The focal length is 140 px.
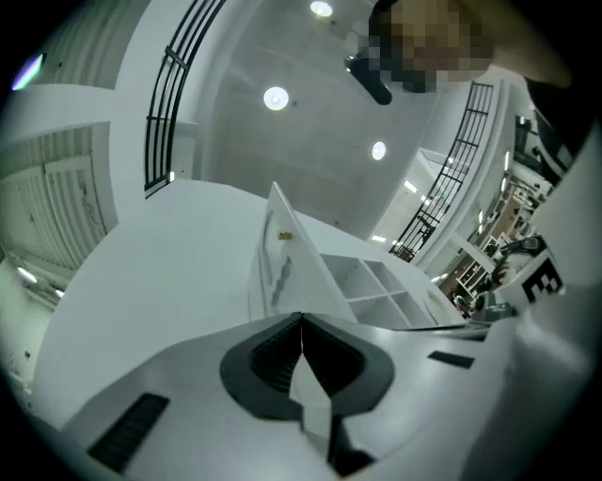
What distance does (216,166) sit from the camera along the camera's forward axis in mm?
3625

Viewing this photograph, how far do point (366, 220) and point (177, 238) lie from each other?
612.1 cm

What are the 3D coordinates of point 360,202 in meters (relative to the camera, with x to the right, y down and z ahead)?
(2.562, -1.708, 5.579)

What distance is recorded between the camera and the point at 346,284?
0.999 meters

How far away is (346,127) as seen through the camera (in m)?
3.854

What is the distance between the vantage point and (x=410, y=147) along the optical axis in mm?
3906

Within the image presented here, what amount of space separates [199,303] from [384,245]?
7.854m

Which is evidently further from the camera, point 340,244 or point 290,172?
point 290,172

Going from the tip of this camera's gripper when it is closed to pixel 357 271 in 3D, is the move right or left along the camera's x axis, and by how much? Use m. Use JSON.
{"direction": "right", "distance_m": 0.390}

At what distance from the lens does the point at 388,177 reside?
185.26 inches

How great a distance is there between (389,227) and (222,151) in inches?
288.94

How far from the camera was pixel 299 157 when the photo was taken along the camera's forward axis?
4.273 metres

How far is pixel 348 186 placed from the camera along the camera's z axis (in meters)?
5.229

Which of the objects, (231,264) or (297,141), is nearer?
(231,264)

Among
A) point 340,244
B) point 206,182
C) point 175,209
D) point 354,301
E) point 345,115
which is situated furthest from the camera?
point 345,115

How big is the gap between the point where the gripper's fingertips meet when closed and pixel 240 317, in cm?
65.0

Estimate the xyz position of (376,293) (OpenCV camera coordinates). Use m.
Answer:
(0.460, 0.304, 0.763)

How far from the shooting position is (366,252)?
1.735 meters

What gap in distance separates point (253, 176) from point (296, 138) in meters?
1.839

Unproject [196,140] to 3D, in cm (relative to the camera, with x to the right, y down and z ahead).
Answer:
(-226.8, -225.3, 229.0)

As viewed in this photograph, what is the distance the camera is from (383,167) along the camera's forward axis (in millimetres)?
4723

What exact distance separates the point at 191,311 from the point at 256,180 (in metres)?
4.658

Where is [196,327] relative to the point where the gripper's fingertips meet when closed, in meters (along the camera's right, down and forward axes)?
(-0.460, 0.317, 0.374)

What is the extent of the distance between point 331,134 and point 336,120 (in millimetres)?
500

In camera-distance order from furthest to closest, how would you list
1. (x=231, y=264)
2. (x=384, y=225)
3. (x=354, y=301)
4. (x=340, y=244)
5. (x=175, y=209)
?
(x=384, y=225), (x=340, y=244), (x=175, y=209), (x=231, y=264), (x=354, y=301)

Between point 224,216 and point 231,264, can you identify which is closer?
point 231,264

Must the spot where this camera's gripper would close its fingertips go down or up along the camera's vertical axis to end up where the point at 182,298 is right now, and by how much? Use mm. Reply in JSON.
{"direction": "down", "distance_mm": 219}
